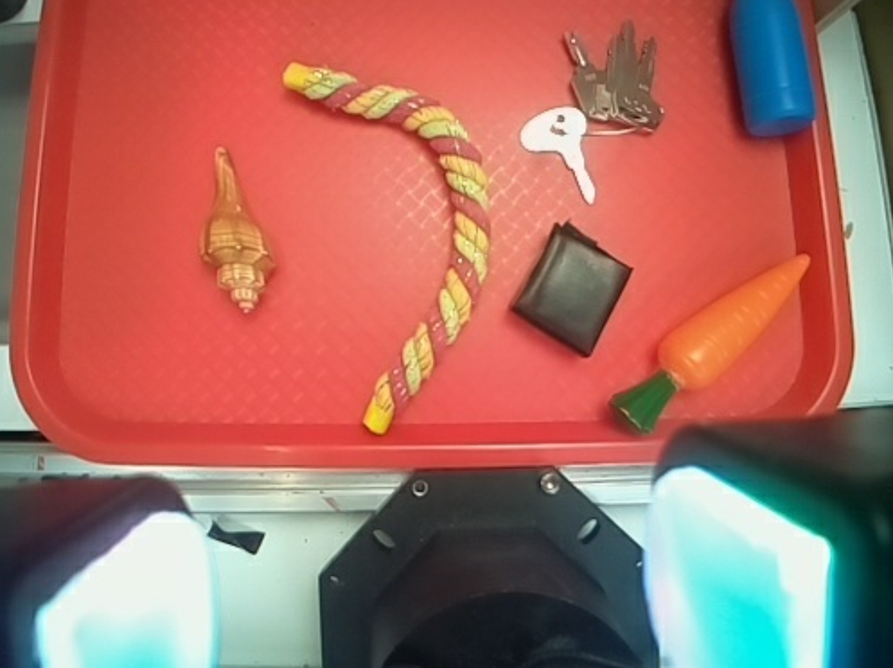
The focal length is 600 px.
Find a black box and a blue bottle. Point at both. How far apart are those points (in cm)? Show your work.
Black box: at (572, 288), depth ≈ 27.3 cm
Blue bottle: at (768, 38), depth ≈ 29.5 cm
Difference across the image ≈ 16.7 cm
Depth difference = 29.5 - 27.3 = 2.2 cm
Distance = √(difference across the image² + depth difference²) = √(16.7² + 2.2²) = 16.8 cm
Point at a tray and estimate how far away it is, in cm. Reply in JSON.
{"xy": [428, 435], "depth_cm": 27.3}
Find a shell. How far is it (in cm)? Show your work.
Position in the image: (234, 236)
Edges: (202, 243), (254, 221)
Apparent size = √((254 - 202)² + (243 - 221)²) = 56 px
Actual size ≈ 2.6 cm
Distance = focal length × actual size / apparent size = 600 × 2.6 / 56 = 27.9 cm
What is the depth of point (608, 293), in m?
0.273
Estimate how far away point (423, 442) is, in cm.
26.8
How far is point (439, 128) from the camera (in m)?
0.283
